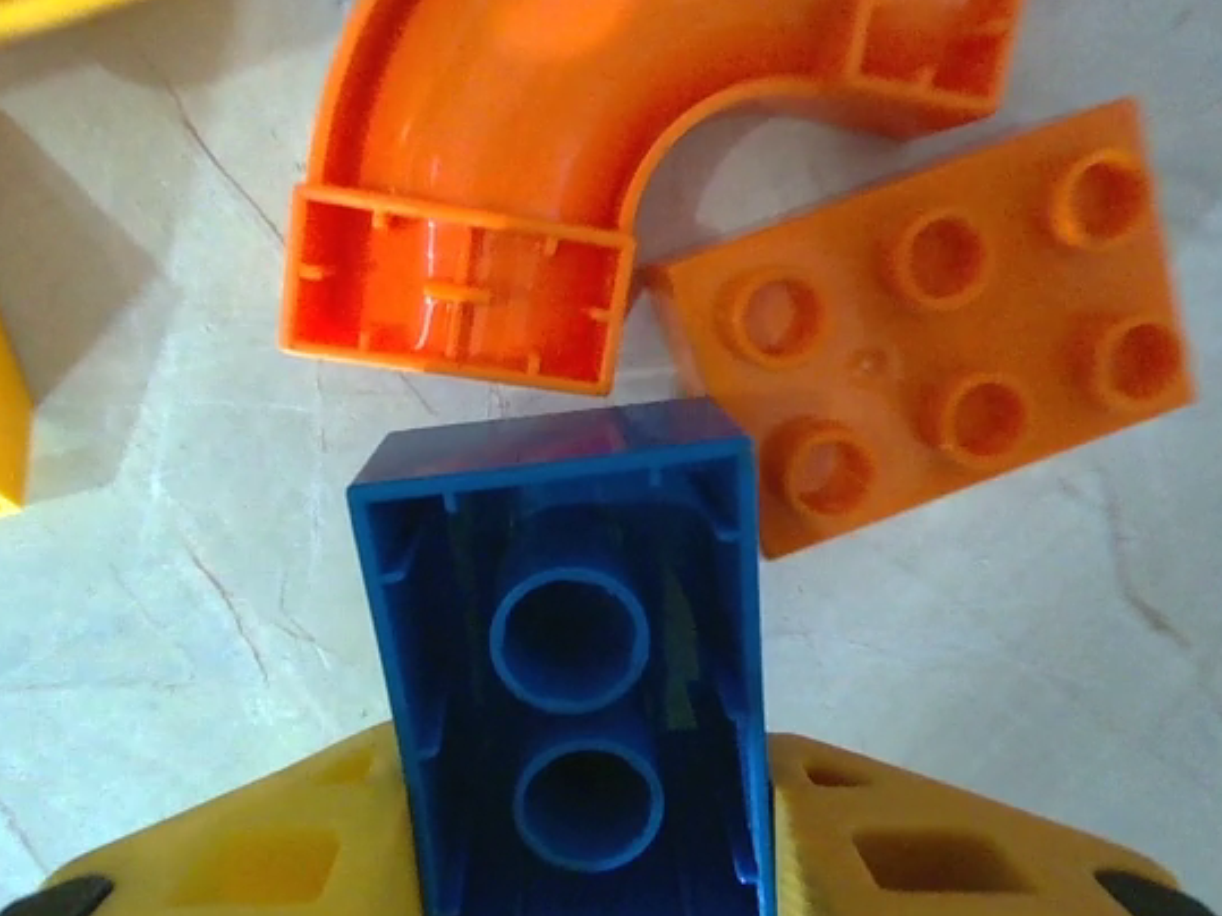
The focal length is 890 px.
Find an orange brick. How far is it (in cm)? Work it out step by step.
Pixel: (926, 320)
Endpoints: (885, 183), (994, 476)
Apparent span = sqrt((994 - 885)^2 + (476 - 183)^2) = 313 px
True span: about 3.1 cm
Depth = focal length * true span / apparent span = 890 * 3.1 / 313 = 8.8 cm
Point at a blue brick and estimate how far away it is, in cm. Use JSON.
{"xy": [579, 683], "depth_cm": 7.9}
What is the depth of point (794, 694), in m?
0.115
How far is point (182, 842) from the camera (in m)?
0.068
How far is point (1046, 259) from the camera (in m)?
0.085
